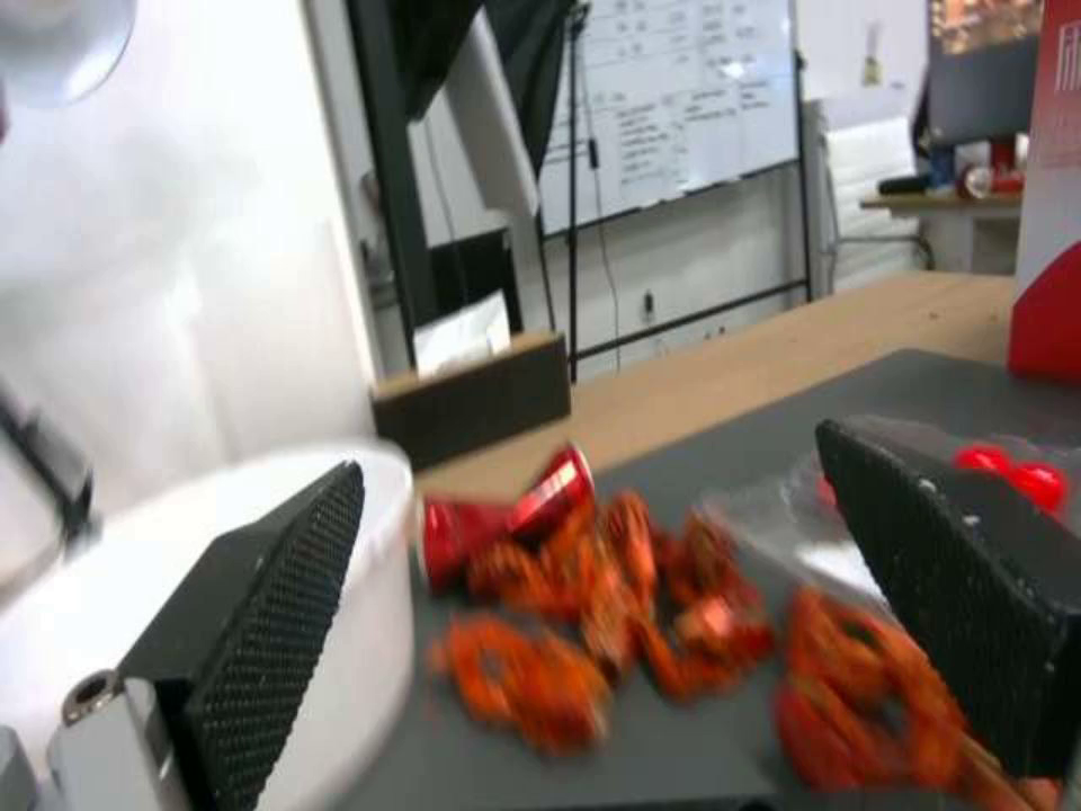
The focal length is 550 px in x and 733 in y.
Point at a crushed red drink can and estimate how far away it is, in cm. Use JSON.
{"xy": [459, 527], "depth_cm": 39.0}
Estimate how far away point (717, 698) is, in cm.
27.1
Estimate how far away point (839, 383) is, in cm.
56.2
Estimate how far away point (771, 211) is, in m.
3.083
